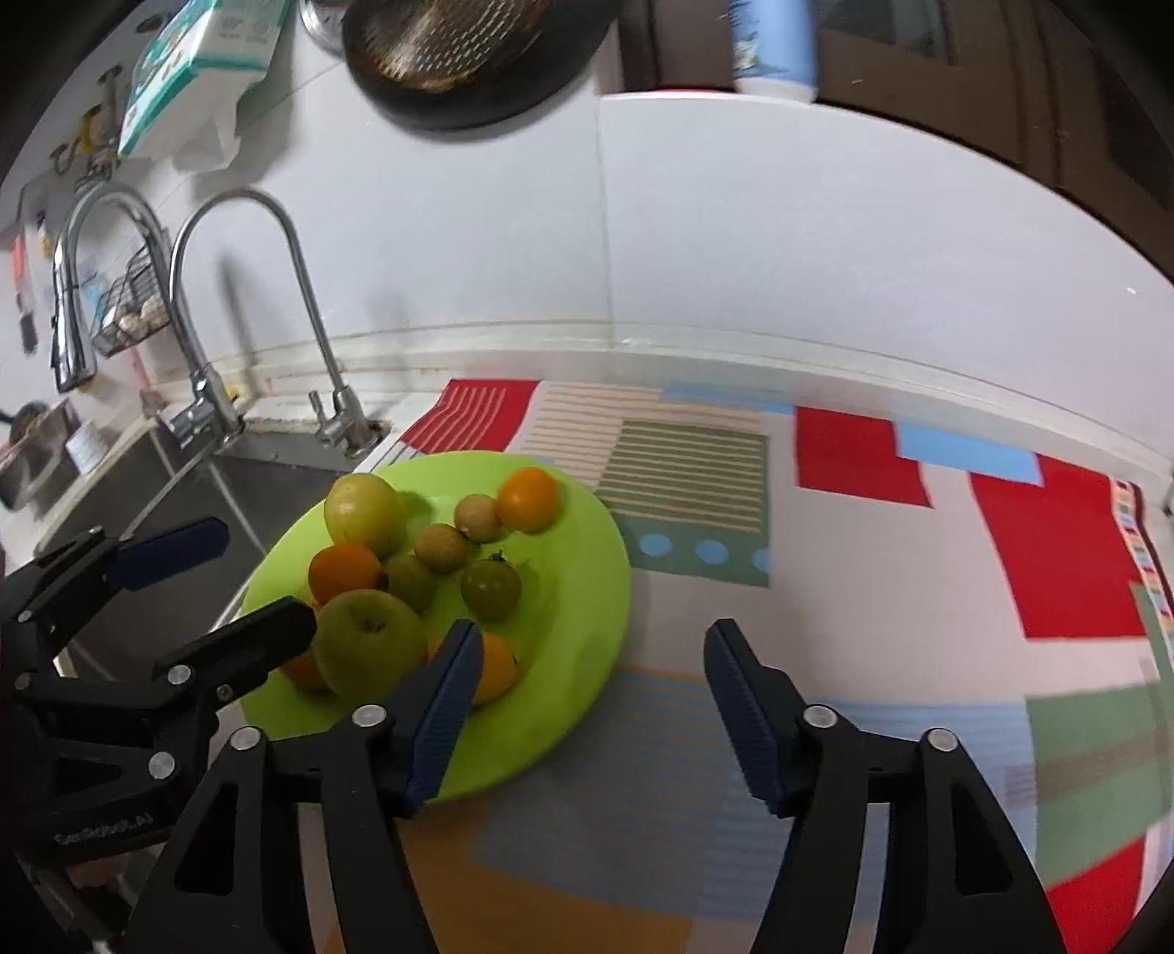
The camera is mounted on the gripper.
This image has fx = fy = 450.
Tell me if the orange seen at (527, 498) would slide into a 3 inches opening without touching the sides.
yes
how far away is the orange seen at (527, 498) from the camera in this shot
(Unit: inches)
9.4 inches
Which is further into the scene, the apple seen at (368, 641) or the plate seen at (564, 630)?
the plate
